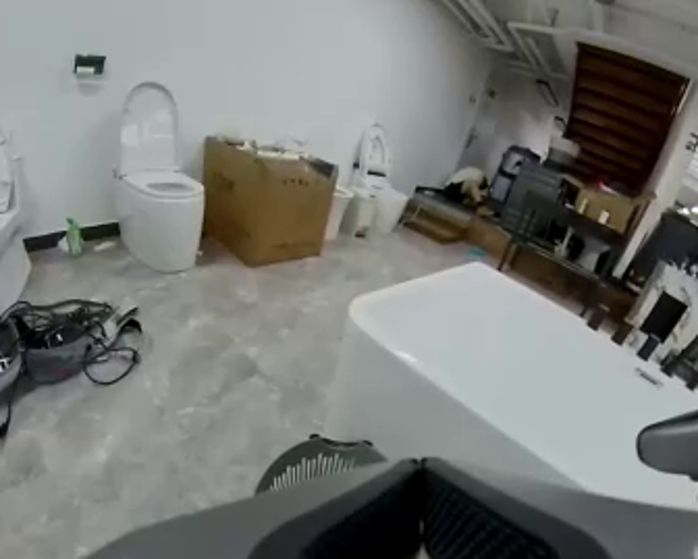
Pixel [335, 196] vs pixel [478, 271]: how much deeper into the scene is the first?
Answer: 1.32 m
How far away does pixel [250, 171] sit from the point where this was shot?
Answer: 1.73 m
At what distance from the camera does the basket located at [323, 456] appear?
Answer: 0.66 m
